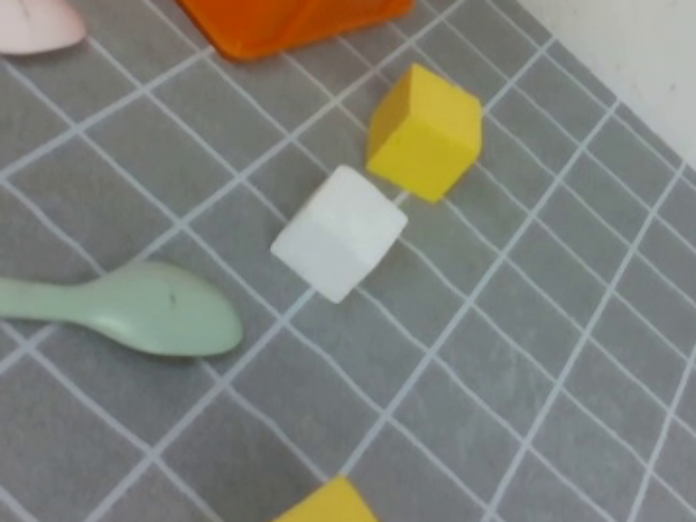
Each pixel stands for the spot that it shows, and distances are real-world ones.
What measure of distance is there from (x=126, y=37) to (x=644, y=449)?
0.262 metres

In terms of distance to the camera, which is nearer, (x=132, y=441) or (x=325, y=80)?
(x=132, y=441)

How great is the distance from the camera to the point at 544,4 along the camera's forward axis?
647 mm

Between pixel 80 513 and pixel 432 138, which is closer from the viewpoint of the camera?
pixel 80 513

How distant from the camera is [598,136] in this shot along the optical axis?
1.978ft

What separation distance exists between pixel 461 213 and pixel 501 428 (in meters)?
0.106

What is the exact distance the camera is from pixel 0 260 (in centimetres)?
35.9

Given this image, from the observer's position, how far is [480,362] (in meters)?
0.451

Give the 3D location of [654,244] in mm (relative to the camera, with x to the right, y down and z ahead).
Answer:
(150, -8, 571)

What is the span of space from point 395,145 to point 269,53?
0.217ft

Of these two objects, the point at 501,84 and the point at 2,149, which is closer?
the point at 2,149

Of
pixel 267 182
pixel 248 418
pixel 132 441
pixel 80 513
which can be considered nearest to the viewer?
pixel 80 513

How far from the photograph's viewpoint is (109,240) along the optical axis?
386 millimetres

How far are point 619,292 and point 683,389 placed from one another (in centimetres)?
5.1

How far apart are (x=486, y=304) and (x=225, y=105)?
0.131 m

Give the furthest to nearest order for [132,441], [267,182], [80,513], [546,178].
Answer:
1. [546,178]
2. [267,182]
3. [132,441]
4. [80,513]

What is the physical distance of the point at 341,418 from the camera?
39.5cm

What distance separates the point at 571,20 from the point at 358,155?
0.218 meters

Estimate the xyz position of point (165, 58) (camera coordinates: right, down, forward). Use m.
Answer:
(-0.071, -0.078, 0.454)

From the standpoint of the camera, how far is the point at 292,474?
1.216 ft

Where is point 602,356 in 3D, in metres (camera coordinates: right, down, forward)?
(0.108, 0.041, 0.496)

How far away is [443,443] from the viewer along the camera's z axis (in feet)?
1.362

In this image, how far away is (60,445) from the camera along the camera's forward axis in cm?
33.4
